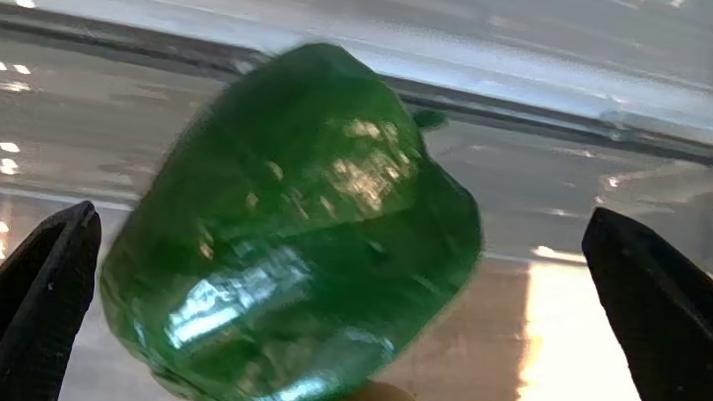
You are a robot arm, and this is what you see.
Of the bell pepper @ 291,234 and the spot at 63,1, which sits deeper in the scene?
Of the pair the bell pepper @ 291,234 and the spot at 63,1, the one farther out is the spot at 63,1.
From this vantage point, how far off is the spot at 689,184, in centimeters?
In this image, the depth of the spot at 689,184 is roughly 27.3 centimetres.
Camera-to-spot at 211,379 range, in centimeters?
The distance between the lens and the spot at 211,379 is 13.8 centimetres.
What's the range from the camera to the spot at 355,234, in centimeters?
The distance between the lens and the spot at 355,234 is 13.2 centimetres.
